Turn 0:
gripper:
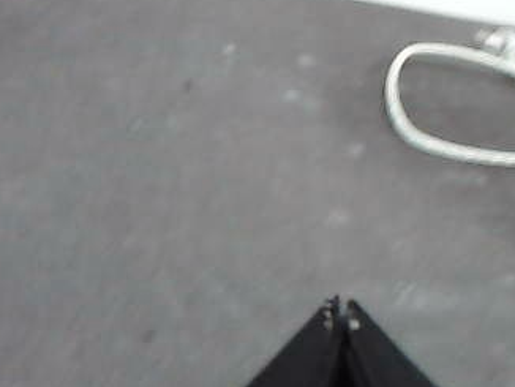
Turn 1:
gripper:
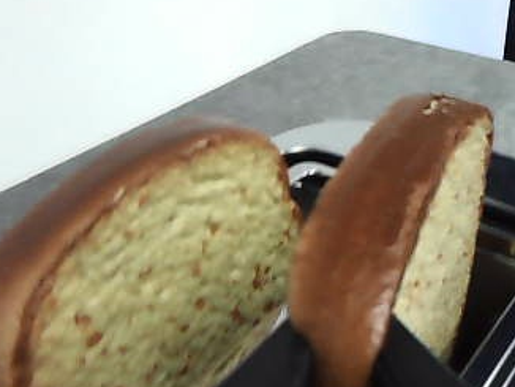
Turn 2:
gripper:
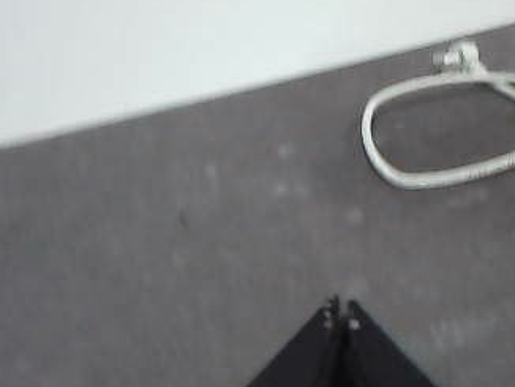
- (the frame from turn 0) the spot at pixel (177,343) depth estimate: 31.5 cm
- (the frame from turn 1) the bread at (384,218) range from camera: 10.6 cm
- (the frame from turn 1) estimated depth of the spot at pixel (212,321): 20.4 cm
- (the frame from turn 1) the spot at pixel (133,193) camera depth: 17.8 cm
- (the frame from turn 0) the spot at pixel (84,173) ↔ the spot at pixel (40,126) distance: 5.4 cm
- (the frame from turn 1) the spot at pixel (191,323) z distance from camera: 19.9 cm
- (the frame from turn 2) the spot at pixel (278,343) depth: 39.1 cm
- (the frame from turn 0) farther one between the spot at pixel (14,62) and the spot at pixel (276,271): the spot at pixel (14,62)
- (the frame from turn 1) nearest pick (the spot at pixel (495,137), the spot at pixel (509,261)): the spot at pixel (509,261)
